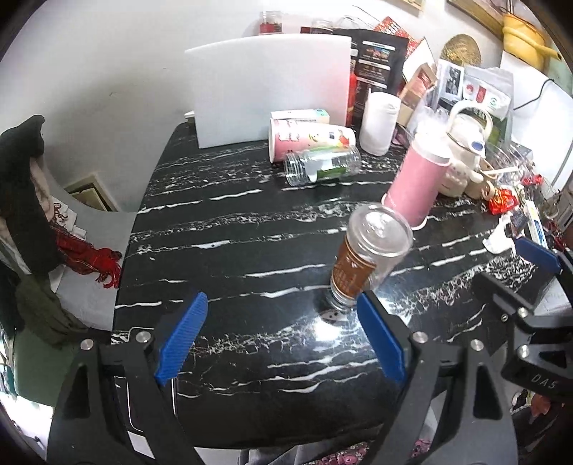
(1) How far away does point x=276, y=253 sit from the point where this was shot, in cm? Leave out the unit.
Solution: 30.2
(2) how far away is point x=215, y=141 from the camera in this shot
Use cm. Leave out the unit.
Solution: 47.6
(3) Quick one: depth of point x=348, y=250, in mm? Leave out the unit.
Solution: 182
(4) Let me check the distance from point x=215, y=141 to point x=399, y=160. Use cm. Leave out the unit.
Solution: 43.2
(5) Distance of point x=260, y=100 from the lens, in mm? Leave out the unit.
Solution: 420
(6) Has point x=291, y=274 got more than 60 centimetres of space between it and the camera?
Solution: no
